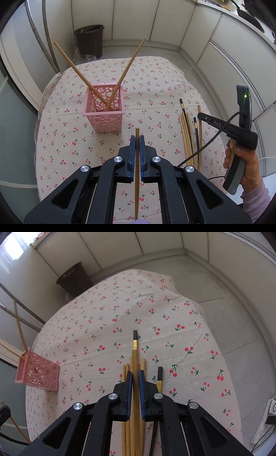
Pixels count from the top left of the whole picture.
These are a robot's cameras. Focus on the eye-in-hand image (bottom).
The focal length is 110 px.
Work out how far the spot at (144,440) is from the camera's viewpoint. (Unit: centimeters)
The distance between the lens and the spot at (144,440) is 12.0 cm.
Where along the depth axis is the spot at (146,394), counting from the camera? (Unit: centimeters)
The distance from the camera to the spot at (146,394) is 7.8 cm.
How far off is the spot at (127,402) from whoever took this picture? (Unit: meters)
The camera sees the spot at (127,402) at a depth of 0.071 m.
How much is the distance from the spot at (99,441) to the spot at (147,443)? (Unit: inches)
In the real scene, the spot at (99,441) and the spot at (147,443) are separated by 5.1 in, point to point.
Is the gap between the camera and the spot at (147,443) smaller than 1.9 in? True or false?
False.
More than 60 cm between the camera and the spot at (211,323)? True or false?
False.
